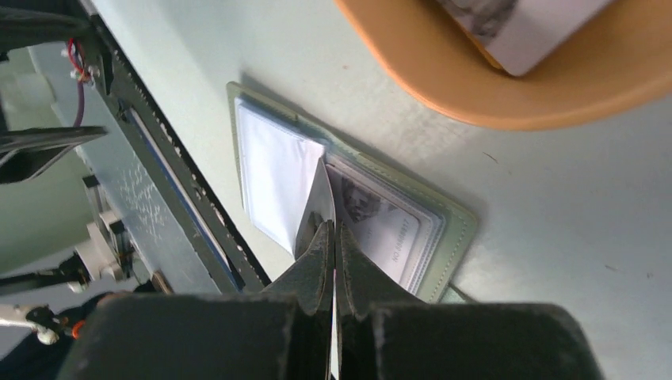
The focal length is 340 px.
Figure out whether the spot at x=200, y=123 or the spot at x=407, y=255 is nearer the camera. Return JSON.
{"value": "spot at x=407, y=255"}
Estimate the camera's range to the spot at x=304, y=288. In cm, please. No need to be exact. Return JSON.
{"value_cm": 8}
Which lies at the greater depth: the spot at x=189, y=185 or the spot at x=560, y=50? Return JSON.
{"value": "spot at x=189, y=185"}
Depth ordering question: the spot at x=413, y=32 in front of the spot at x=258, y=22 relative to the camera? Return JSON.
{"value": true}
